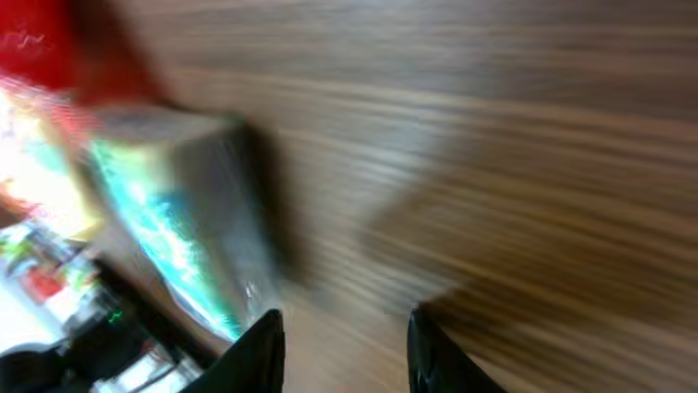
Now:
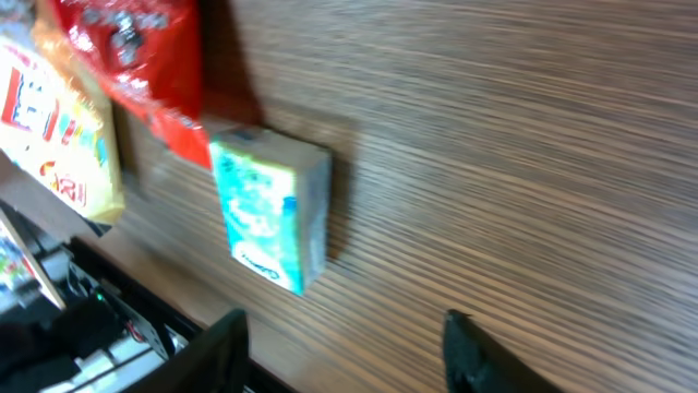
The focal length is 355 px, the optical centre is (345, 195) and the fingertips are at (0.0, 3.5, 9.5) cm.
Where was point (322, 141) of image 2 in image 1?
[223, 105]
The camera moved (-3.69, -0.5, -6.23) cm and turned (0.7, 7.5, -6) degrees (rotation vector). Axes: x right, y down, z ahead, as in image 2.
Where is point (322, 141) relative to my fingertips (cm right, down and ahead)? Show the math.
Same point in image 1: (223, 105)
Lens distortion: small
Corrected for the turn = (223, 105) rotated by (-0.7, -7.5, 6) degrees = (180, 89)
Parallax in x = 180 - 322 = -142 px
Pixels from centre = 180 - 345 = -165 px
Depth = (focal length * move right - pixels from centre * move ahead) / parallax = (355 * (-3.69) - (-165) * (-6.23)) / (-142) = (-1309.95 - 1027.95) / (-142) = -2337.9 / (-142) = 16.5 cm
Right of the camera = (x - centre x) * depth / focal length = (322 - 345) * 16.5 / 355 = -1.1 cm
Down from the camera = (y - centre y) * depth / focal length = (141 - 195) * 16.5 / 355 = -2.5 cm
From the fingertips = (right, down, depth) - fingertips = (-1.1, -2.5, 16.5) - (0.0, 3.5, 9.5) = (-1.1, -6.0, 7.0) cm
Between the fingers? no
